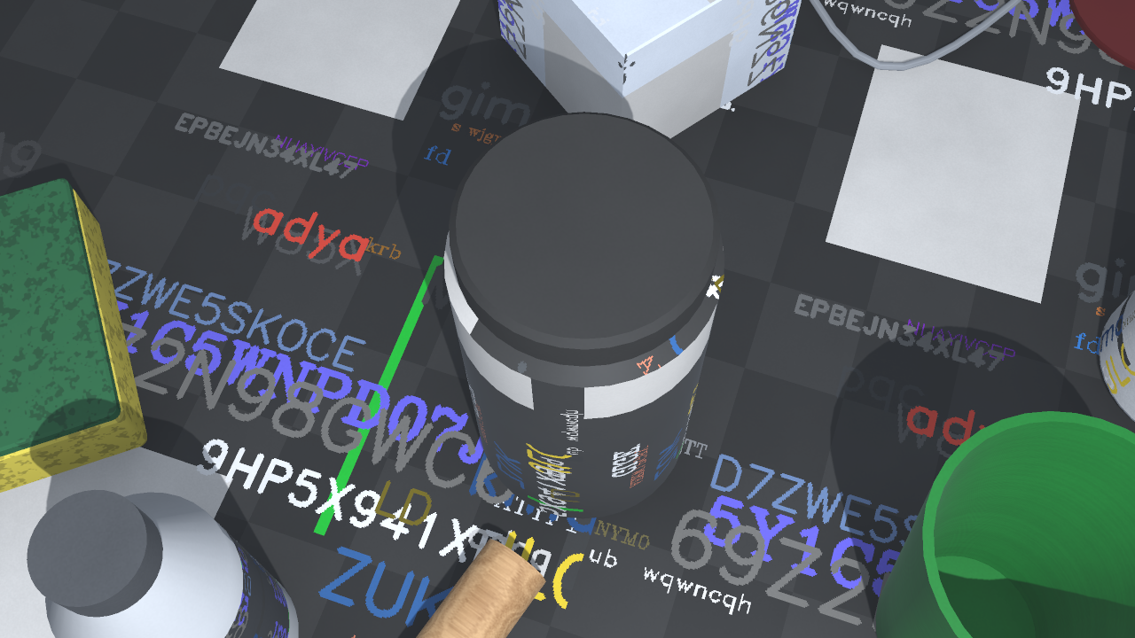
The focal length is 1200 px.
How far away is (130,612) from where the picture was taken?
312 mm

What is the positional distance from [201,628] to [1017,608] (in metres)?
0.272

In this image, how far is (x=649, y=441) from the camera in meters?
0.371

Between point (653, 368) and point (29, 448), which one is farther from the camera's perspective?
point (29, 448)

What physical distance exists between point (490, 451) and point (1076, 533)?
192mm

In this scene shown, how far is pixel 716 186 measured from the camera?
19.47 inches

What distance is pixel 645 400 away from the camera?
33.4cm

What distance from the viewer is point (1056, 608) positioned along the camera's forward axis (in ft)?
1.311

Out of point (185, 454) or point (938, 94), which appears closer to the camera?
point (185, 454)

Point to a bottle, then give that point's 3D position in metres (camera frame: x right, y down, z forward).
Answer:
[151, 572], at (-0.107, 0.065, 0.308)

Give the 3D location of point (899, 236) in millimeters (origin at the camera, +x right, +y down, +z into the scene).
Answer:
(134, -34, 484)

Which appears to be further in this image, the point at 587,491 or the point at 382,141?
the point at 382,141

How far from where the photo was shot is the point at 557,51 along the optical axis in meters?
0.481

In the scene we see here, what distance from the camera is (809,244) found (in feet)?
1.584

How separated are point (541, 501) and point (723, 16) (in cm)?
19.2

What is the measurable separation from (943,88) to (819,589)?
227 mm

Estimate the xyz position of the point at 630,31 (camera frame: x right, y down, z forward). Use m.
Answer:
(0.023, -0.104, 0.432)

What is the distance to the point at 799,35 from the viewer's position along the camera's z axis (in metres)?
0.527
